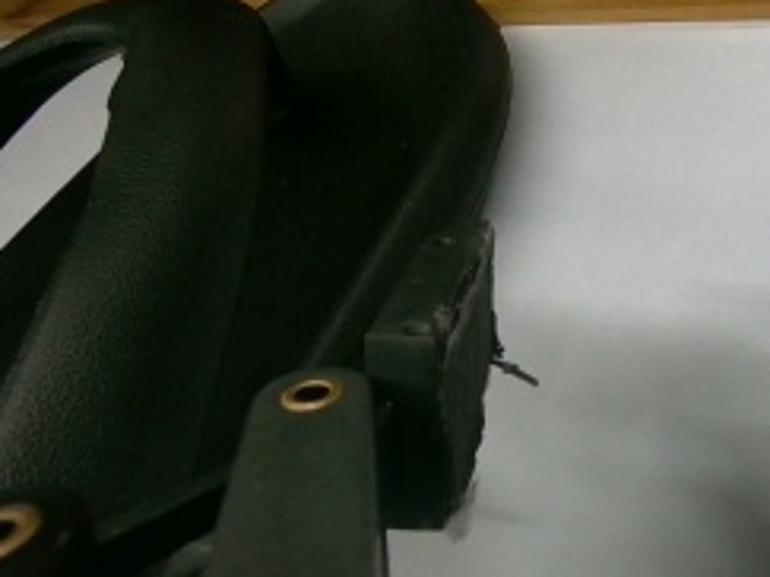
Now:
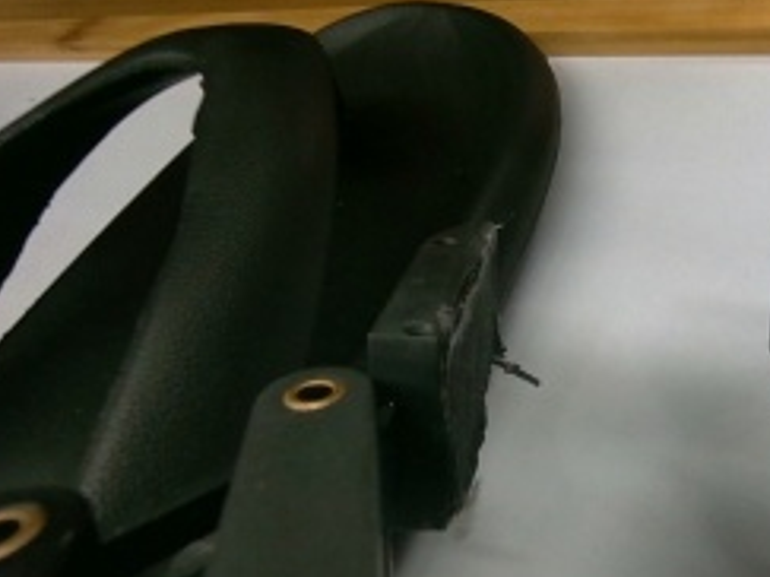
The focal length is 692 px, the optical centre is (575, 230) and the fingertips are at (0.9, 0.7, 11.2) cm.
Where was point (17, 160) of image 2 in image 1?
out of view
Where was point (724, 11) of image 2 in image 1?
out of view
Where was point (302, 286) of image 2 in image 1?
[223, 266]
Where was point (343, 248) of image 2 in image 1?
[284, 227]
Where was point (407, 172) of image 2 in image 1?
[351, 147]
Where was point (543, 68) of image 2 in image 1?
[495, 38]
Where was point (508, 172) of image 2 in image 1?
[454, 146]
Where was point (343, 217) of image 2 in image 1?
[285, 194]
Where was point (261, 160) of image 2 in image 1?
[178, 135]
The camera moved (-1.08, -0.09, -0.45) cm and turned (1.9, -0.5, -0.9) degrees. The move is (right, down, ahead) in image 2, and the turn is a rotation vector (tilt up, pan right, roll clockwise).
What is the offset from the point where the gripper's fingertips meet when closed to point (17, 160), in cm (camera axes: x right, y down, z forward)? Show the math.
In image 1: out of view, so can't triangulate
Depth ≈ 14.6 cm
Right of the camera = (x - centre x) × depth / focal length = (17 - 575) × 14.6 / 692 = -11.8 cm
Down from the camera = (y - centre y) × depth / focal length = (160 - 230) × 14.6 / 692 = -1.5 cm
From the fingertips = (right, down, depth) - fingertips = (-11.8, -1.5, 14.6) - (0.9, 0.7, 11.2) = (-12.7, -2.2, 3.4) cm
If I closed now, would that point be between the fingertips? no
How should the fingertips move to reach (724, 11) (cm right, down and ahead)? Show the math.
In image 1: out of view, so can't triangulate
Depth ≈ 20.8 cm
Right of the camera = (x - centre x) × depth / focal length = (724 - 575) × 20.8 / 692 = 4.5 cm
Down from the camera = (y - centre y) × depth / focal length = (11 - 230) × 20.8 / 692 = -6.6 cm
From the fingertips = (right, down, depth) - fingertips = (4.5, -6.6, 20.8) - (0.9, 0.7, 11.2) = (3.6, -7.3, 9.6) cm
If I closed now, would that point be between the fingertips? no
